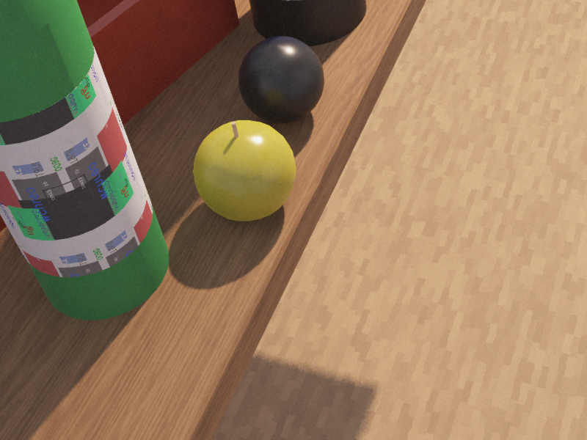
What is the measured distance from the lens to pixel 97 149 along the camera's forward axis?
41.7cm

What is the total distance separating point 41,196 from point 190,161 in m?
0.165

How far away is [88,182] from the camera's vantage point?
0.421 m

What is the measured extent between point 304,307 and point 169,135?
765mm

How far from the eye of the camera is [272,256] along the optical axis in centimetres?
50.6

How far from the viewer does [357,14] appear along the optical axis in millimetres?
639

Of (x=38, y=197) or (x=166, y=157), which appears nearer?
(x=38, y=197)

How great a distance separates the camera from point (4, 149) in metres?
0.393

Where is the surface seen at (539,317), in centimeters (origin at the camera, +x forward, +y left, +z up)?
(125.7, -35.8, -14.1)

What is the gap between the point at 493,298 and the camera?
4.233 feet

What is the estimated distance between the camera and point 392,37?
63.3cm

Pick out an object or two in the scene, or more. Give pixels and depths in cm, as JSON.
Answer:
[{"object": "ball", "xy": [281, 80], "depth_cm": 54.1}]

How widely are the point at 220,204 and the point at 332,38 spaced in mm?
198

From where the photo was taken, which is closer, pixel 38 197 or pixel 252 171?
pixel 38 197

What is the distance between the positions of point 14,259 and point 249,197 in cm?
15.6

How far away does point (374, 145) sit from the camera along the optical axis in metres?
1.542

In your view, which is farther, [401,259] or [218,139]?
[401,259]

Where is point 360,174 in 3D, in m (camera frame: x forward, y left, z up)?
(1.499, -0.116, 0.080)
